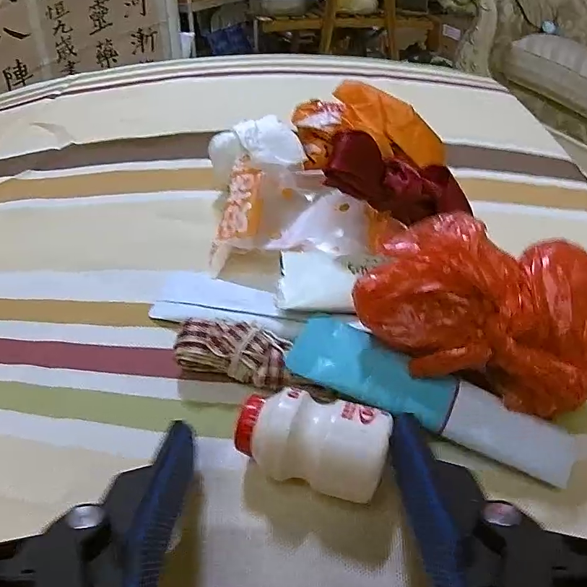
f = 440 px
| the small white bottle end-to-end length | 1.6in |
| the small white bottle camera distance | 4.2in |
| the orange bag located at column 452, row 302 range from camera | 4.5in |
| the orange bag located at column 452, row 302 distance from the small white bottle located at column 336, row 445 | 1.9in |
